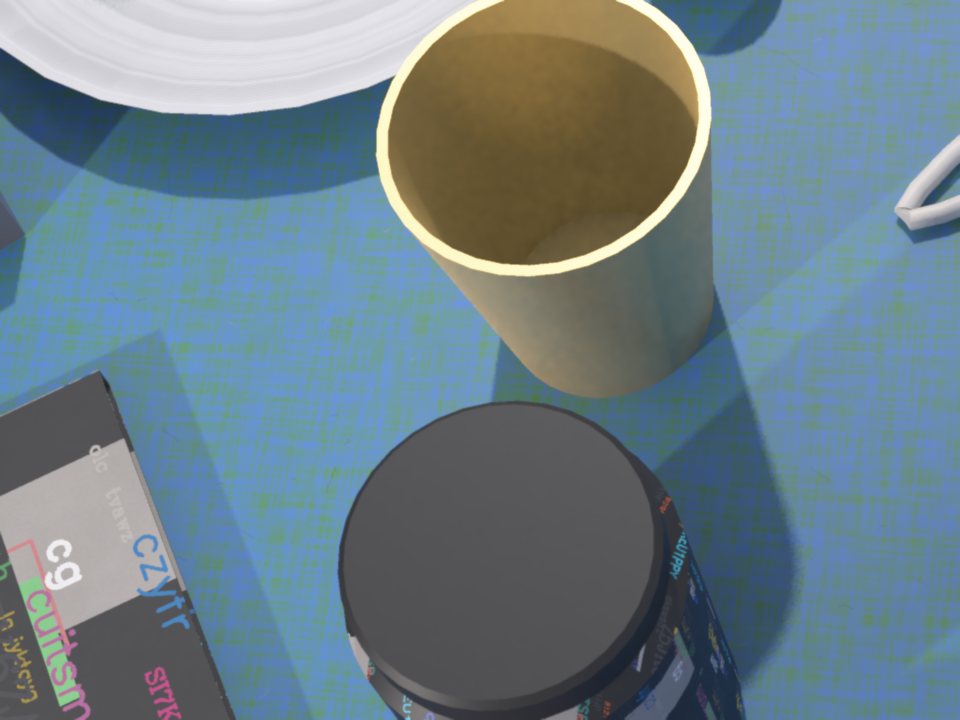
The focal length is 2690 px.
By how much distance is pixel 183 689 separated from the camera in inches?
30.59

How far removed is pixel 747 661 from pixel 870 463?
0.226 ft

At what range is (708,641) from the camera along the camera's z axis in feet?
2.248

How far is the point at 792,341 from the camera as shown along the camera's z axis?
79.6 centimetres

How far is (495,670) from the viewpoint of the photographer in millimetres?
633

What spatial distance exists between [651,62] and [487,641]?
0.192 m

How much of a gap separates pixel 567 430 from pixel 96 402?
219mm

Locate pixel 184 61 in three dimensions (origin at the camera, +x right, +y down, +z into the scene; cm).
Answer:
(-9.6, -9.7, 87.0)

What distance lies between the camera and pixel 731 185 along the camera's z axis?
2.702ft

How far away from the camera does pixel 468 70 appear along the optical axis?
2.486ft

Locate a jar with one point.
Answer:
(528, 578)

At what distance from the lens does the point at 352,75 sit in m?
0.845

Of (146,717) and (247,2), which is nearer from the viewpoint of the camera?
(146,717)

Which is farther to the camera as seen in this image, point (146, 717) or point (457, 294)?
point (457, 294)

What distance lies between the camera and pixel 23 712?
78.5cm

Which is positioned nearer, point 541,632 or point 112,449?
point 541,632

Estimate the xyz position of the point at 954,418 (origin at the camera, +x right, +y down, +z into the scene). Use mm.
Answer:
(137, 17, 774)

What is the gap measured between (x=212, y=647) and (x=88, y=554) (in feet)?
0.156
